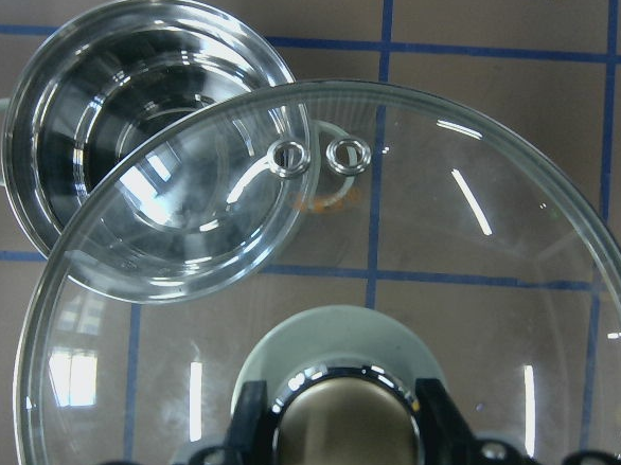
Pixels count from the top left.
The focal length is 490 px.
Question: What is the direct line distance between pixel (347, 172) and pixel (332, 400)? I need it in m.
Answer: 0.123 m.

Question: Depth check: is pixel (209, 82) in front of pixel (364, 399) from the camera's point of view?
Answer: No.

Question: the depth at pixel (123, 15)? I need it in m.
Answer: 0.376 m.

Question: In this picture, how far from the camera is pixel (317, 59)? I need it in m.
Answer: 0.502 m.

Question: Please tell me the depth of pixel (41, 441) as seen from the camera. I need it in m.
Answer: 0.196 m.

